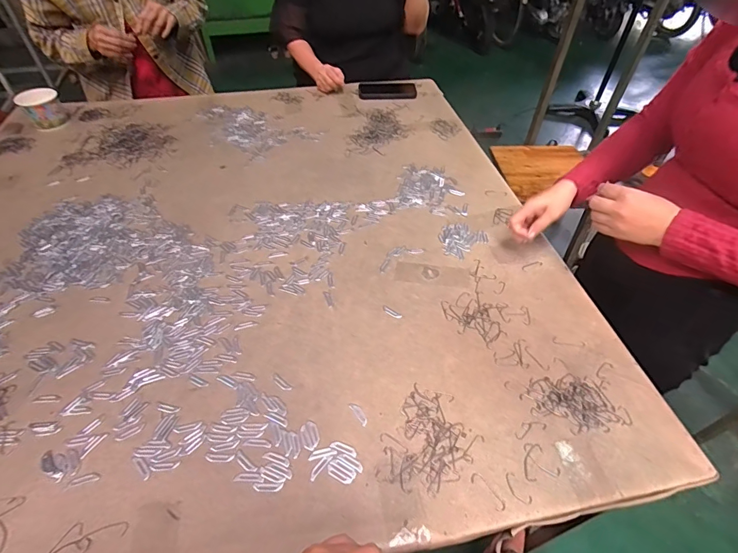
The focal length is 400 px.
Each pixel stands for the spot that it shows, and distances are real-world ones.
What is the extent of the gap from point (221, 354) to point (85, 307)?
0.255 m

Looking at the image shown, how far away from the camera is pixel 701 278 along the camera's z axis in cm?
59.2

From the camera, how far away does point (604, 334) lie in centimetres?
62.8

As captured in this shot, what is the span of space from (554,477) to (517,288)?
1.013 ft

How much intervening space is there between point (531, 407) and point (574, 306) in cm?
21.2

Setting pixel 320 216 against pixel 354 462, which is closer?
pixel 354 462

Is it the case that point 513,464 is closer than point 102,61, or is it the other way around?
point 513,464

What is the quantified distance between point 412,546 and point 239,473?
0.712ft

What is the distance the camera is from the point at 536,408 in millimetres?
546

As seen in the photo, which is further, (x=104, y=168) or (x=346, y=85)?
(x=346, y=85)

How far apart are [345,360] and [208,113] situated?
0.917m

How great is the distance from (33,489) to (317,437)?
334 millimetres

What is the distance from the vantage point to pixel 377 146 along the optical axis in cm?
102.7

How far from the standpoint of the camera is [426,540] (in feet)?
1.435

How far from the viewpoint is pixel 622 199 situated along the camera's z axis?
0.573 m

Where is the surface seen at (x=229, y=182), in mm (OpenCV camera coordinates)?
(-313, -210, 895)

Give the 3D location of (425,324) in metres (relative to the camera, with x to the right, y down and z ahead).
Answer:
(0.091, 0.077, 0.641)

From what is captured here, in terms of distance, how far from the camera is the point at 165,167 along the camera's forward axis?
95.1cm

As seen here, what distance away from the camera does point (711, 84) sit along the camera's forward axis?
530 mm

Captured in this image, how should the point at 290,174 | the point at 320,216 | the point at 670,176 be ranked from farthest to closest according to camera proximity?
1. the point at 290,174
2. the point at 320,216
3. the point at 670,176

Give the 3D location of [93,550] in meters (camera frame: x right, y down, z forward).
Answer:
(-0.297, 0.296, 0.430)

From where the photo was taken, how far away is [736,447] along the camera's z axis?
51.65 inches

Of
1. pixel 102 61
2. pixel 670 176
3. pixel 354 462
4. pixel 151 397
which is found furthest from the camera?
pixel 102 61
